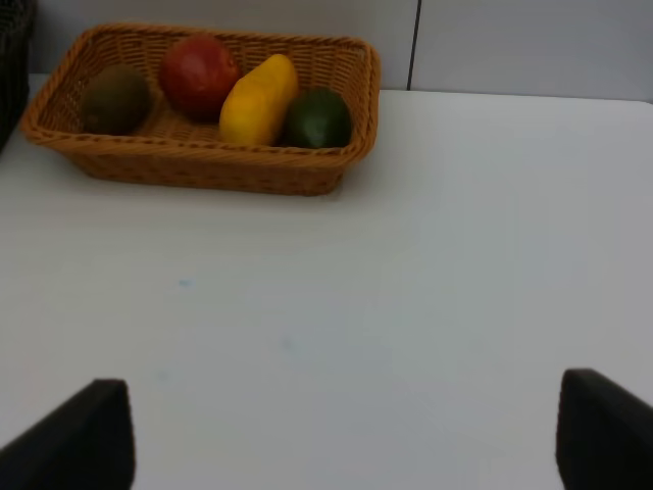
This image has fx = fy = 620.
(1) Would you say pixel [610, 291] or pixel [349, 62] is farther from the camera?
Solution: pixel [349, 62]
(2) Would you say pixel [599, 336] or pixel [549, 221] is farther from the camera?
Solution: pixel [549, 221]
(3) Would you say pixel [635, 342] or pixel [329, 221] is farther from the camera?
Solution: pixel [329, 221]
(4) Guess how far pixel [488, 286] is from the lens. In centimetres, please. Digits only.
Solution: 49.3
